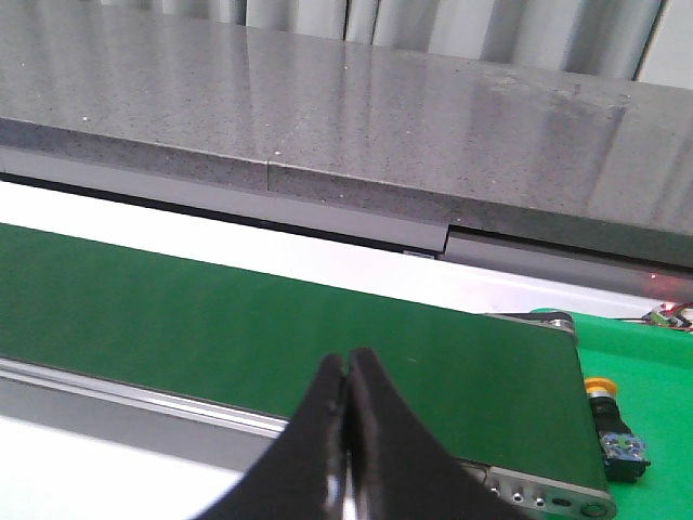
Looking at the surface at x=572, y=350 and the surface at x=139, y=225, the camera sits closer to the surface at x=572, y=350.
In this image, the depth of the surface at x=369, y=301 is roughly 18.0 in.
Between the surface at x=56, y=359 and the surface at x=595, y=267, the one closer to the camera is the surface at x=56, y=359.
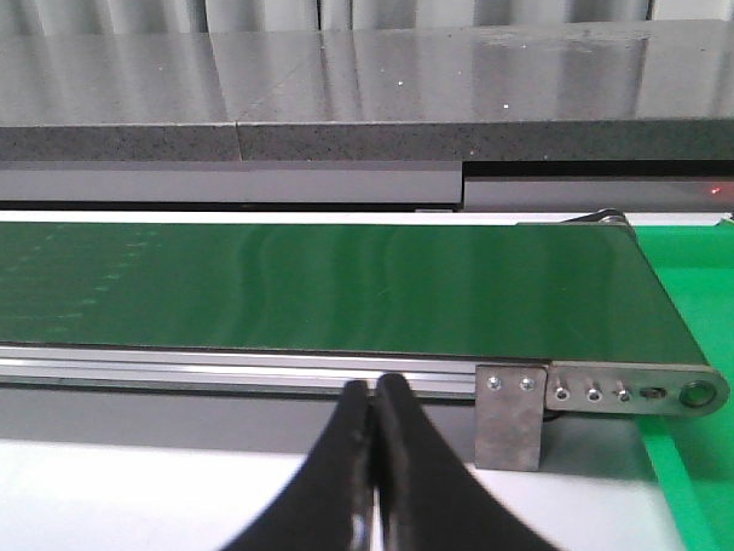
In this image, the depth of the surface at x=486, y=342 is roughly 11.8 in.
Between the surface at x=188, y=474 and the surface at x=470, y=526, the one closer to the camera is the surface at x=470, y=526.
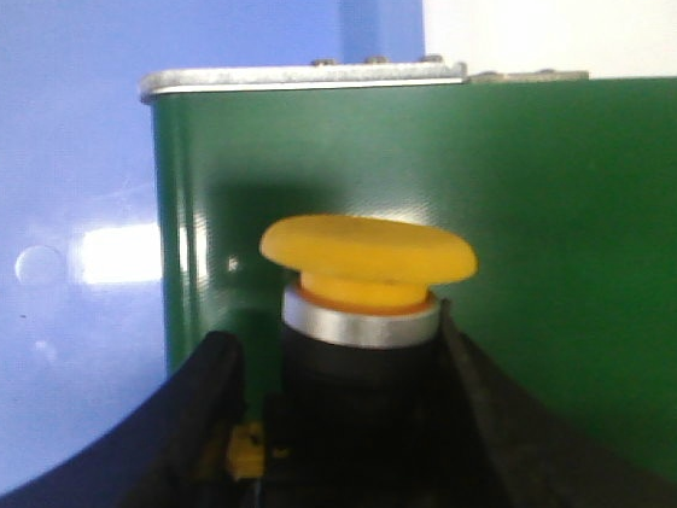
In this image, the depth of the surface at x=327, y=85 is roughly 5.2 in.
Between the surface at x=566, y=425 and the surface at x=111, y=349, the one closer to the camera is the surface at x=566, y=425.
